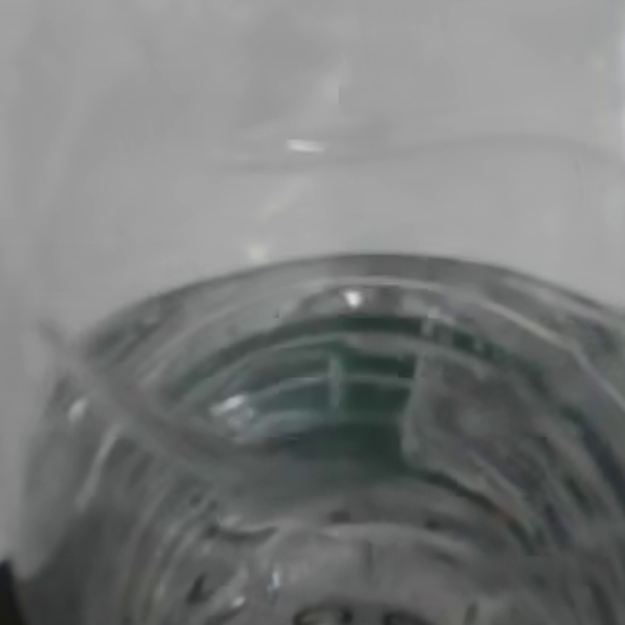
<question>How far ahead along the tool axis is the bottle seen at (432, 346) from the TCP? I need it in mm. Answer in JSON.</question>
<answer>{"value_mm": 72}</answer>
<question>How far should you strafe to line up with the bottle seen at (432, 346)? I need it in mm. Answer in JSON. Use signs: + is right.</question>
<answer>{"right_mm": 16}</answer>
